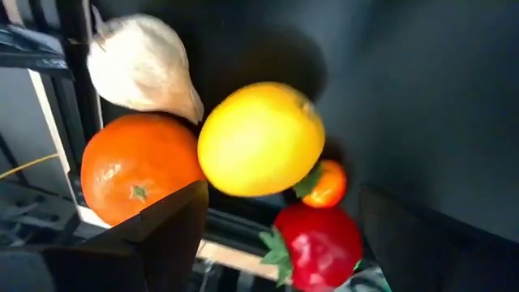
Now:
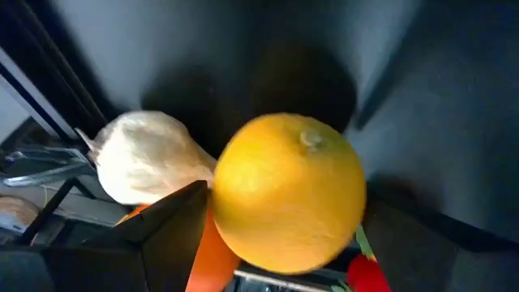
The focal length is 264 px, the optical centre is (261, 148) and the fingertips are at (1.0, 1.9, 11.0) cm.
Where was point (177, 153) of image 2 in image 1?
[179, 66]
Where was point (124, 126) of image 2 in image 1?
[139, 23]
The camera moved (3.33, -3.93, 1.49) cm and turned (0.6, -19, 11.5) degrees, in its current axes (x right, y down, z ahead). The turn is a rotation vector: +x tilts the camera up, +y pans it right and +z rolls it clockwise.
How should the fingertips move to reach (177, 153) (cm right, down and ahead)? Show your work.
Same point in image 1: (179, 66)
Lens distortion: small
Without the rotation = (179, 66) rotated by (-0.6, 19, -11.5) degrees = (255, 82)
Shift in x = 255 − 177 = 78 px
Pixels from centre = 255 − 261 = -6 px
Depth = (focal length × move right − pixels from centre × move ahead) / shift = (264 × 3.33 − (-6) × 1.49) / 78 = (879.12 − (-8.94)) / 78 = 888.06 / 78 = 11.4 cm
Right of the camera = (x − centre x) × depth / focal length = (177 − 261) × 11.4 / 264 = -3.6 cm
Down from the camera = (y − centre y) × depth / focal length = (153 − 148) × 11.4 / 264 = 0.2 cm
From the fingertips = (right, down, depth) − fingertips = (-3.6, 0.2, 11.4) − (1.0, 1.9, 11.0) = (-4.6, -1.7, 0.4) cm
If I closed now, would that point be between the fingertips? maybe
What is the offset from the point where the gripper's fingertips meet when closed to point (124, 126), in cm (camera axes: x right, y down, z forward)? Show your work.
Same point in image 1: (139, 23)
Lens distortion: small
Without the rotation = (139, 23) rotated by (-0.6, 19, -11.5) degrees = (215, 54)
Shift in x = 215 − 124 = 91 px
Pixels from centre = 215 − 261 = -46 px
Depth = (focal length × move right − pixels from centre × move ahead) / shift = (264 × 3.33 − (-46) × 1.49) / 91 = (879.12 − (-68.54)) / 91 = 947.66 / 91 = 10.4 cm
Right of the camera = (x − centre x) × depth / focal length = (124 − 261) × 10.4 / 264 = -5.4 cm
Down from the camera = (y − centre y) × depth / focal length = (126 − 148) × 10.4 / 264 = -0.9 cm
From the fingertips = (right, down, depth) − fingertips = (-5.4, -0.9, 10.4) − (1.0, 1.9, 11.0) = (-6.4, -2.8, -0.6) cm
If I closed now, would that point be between the fingertips? no
